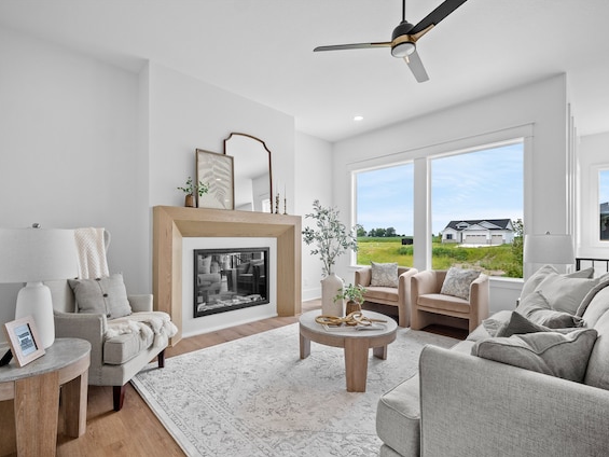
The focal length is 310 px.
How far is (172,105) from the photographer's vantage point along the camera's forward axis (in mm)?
3440

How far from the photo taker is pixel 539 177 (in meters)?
3.66

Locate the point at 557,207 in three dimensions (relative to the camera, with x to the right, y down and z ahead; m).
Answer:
(2.83, -0.24, 3.52)

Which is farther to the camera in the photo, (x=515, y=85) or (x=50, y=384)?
(x=515, y=85)

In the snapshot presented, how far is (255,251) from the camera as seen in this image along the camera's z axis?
4310mm

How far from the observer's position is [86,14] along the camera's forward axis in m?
2.63

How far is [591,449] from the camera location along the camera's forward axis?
0.83m

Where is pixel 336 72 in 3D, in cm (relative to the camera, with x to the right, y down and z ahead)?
(36, -175, 352)

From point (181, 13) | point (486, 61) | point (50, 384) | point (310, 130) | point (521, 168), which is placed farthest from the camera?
point (310, 130)

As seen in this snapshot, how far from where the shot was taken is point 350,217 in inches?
230

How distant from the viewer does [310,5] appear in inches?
98.5

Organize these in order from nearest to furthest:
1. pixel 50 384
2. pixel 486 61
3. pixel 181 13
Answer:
pixel 50 384
pixel 181 13
pixel 486 61

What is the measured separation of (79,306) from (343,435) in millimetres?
2212

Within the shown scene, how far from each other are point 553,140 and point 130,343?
458 cm

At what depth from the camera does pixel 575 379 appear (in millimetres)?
1025

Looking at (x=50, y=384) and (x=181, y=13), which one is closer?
(x=50, y=384)

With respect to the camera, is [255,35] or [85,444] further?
[255,35]

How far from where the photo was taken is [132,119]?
350 centimetres

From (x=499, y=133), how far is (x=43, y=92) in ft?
16.6

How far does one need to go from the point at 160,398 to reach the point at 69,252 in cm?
117

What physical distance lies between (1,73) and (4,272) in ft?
7.62

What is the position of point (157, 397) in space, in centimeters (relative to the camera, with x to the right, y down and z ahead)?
(-103, 118, 220)

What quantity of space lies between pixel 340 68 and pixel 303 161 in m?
2.24
